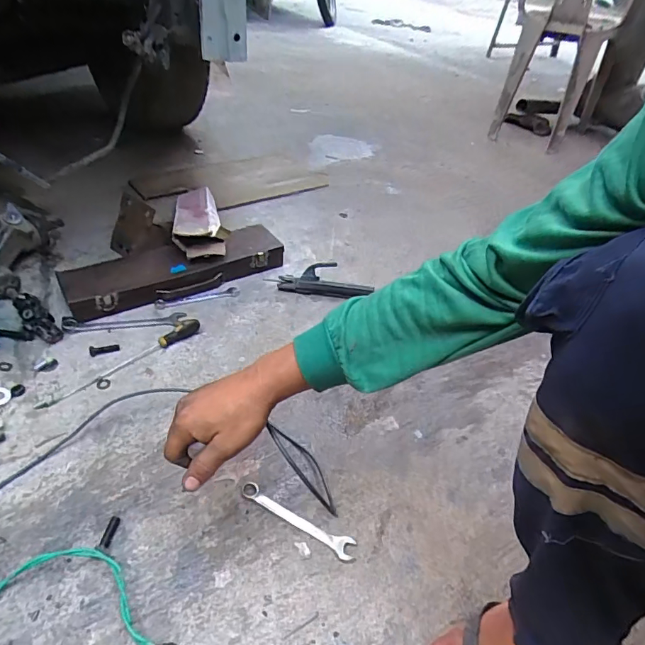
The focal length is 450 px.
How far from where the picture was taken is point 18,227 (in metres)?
0.854

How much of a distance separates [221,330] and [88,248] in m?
0.446

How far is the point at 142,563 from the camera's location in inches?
20.25

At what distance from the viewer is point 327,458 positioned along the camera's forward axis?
0.628m

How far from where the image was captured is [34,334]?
0.771m

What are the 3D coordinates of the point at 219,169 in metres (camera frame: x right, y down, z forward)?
(-0.311, -0.462, 1.360)

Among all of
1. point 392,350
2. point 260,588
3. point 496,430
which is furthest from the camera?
point 496,430

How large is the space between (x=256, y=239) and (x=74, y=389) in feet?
1.527

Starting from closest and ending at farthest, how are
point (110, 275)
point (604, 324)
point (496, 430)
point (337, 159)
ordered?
point (604, 324) < point (496, 430) < point (110, 275) < point (337, 159)

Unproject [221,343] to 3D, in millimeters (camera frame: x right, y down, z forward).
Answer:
(-181, 38, 801)

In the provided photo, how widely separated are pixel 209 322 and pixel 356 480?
0.409m

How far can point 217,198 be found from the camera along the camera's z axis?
1227 mm

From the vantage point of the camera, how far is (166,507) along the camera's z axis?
0.566m

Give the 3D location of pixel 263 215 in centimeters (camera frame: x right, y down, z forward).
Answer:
(-15.8, -28.5, 120.4)

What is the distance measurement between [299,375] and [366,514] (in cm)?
25.5

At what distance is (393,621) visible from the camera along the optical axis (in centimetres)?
48.3

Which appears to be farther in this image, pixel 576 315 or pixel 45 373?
pixel 45 373

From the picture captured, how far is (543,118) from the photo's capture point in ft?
6.830

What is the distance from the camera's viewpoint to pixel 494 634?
1.438 ft

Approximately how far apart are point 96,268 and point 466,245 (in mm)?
774

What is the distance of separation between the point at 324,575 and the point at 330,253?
28.74 inches

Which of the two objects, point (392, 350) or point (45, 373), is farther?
point (45, 373)

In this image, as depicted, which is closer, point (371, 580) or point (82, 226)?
point (371, 580)
